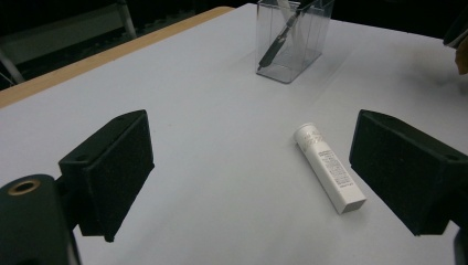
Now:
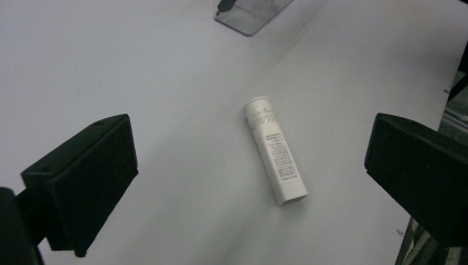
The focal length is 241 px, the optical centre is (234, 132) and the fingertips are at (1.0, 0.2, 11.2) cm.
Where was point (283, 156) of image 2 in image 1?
[337, 168]
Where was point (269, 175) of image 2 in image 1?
[326, 187]
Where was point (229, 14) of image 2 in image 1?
[268, 69]
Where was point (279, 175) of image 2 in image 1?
[337, 183]
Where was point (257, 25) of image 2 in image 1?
[293, 75]
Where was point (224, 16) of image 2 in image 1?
[264, 70]
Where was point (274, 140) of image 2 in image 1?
[326, 156]
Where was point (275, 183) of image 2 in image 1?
[333, 192]
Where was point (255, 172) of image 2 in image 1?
[312, 186]
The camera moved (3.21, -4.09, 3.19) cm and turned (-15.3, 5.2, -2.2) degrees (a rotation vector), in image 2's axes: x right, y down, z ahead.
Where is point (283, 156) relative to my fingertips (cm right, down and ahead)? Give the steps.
Same point in image 1: (337, 168)
Lens distortion: small
Without the rotation = (337, 168) rotated by (15.3, -5.2, 2.2) degrees = (311, 106)
Disparity in y = 106 - 156 = -50 px
Pixels from centre = 106 - 132 = -26 px
Depth = (focal length * move down - pixels from centre * move ahead) / disparity = (241 * (-4.09) - (-26) * 3.19) / (-50) = (-985.69 - (-82.94)) / (-50) = -902.75 / (-50) = 18.1 cm
Right of the camera = (x - centre x) * depth / focal length = (283 - 234) * 18.1 / 241 = 3.7 cm
Down from the camera = (y - centre y) * depth / focal length = (156 - 132) * 18.1 / 241 = 1.8 cm
From the fingertips = (right, down, depth) - fingertips = (3.7, 1.8, 18.1) - (1.0, 0.2, 11.2) = (2.7, 1.6, 6.9) cm
Would closing now pinch that exact spot? no
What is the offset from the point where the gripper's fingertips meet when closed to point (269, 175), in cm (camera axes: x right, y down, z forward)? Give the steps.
Same point in image 1: (326, 187)
Lens distortion: small
Without the rotation = (326, 187) rotated by (15.3, -5.2, 2.2) degrees = (299, 124)
Disparity in y = 124 - 175 = -51 px
Pixels from centre = 124 - 132 = -8 px
Depth = (focal length * move down - pixels from centre * move ahead) / disparity = (241 * (-4.09) - (-8) * 3.19) / (-51) = (-985.69 - (-25.52)) / (-51) = -960.17 / (-51) = 18.8 cm
Right of the camera = (x - centre x) * depth / focal length = (269 - 234) * 18.8 / 241 = 2.7 cm
Down from the camera = (y - centre y) * depth / focal length = (175 - 132) * 18.8 / 241 = 3.4 cm
From the fingertips = (right, down, depth) - fingertips = (2.7, 3.4, 18.8) - (1.0, 0.2, 11.2) = (1.7, 3.2, 7.6) cm
Would closing now pinch that exact spot? no
